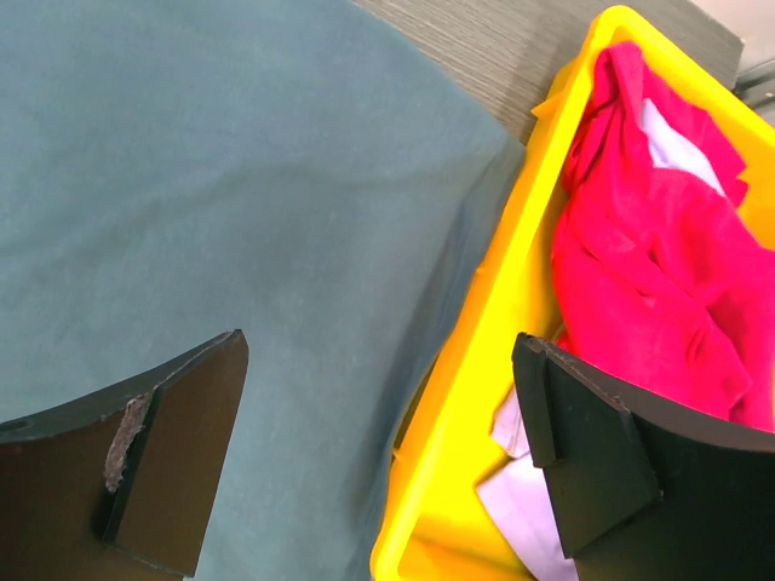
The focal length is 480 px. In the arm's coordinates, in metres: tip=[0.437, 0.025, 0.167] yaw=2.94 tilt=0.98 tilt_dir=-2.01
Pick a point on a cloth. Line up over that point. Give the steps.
Cloth: at (662, 277)
Where the gripper would land: (306, 333)
Error right in the image ≈ 0.204 m
Error up in the image ≈ 0.035 m
Image right, in the arm's axes = (cos(yaw), sin(yaw)) = (cos(2.94), sin(2.94)) = (-0.980, 0.200)
Image up, in the arm's axes = (-sin(yaw), cos(yaw)) = (-0.200, -0.980)
Move = error right * image right + error up * image up = 0.204 * (-0.980, 0.200) + 0.035 * (-0.200, -0.980) = (-0.207, 0.006) m
Goal = tip + move = (0.437, 0.025) + (-0.207, 0.006) = (0.230, 0.031) m
Length of the move = sqrt((-0.207)^2 + 0.006^2) = 0.207 m
Lined up to begin with (within 0.02 m)? 0.207 >= 0.02, so no
